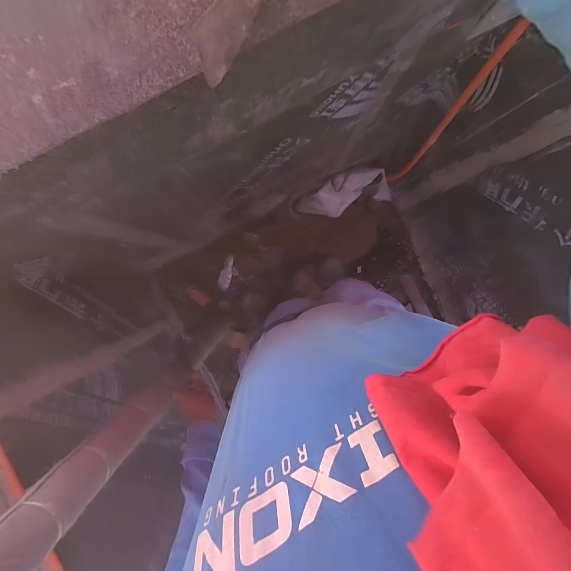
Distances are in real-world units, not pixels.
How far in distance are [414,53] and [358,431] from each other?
652 millimetres

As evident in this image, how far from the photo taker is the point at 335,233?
1.463 meters

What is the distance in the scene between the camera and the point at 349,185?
126.9cm

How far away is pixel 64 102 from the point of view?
262 mm

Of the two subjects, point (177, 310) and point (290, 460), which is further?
point (177, 310)

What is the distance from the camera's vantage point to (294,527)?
0.176 meters

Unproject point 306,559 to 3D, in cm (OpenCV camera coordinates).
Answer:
(1.1, 15.0, 15.9)

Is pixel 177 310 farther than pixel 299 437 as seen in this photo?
Yes

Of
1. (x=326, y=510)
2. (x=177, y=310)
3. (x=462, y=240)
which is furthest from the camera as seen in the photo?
(x=177, y=310)

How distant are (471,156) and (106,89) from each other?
88.5 centimetres

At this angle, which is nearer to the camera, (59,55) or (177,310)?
(59,55)

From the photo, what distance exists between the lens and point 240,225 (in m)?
1.312

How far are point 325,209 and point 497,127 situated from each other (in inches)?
25.09

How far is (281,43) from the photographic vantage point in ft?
0.904

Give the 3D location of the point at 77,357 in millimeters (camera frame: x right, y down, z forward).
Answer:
(-520, 180, 728)

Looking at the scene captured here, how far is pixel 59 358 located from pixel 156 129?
634 mm

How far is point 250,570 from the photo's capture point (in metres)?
0.172

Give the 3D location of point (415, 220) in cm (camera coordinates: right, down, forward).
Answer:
(57.2, -28.6, 128.1)

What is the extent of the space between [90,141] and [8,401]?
515mm

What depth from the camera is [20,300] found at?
0.643 m

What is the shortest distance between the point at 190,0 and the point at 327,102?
0.360 m

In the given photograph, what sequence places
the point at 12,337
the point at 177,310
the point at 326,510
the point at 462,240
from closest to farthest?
1. the point at 326,510
2. the point at 12,337
3. the point at 462,240
4. the point at 177,310

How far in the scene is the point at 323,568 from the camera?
0.151 m
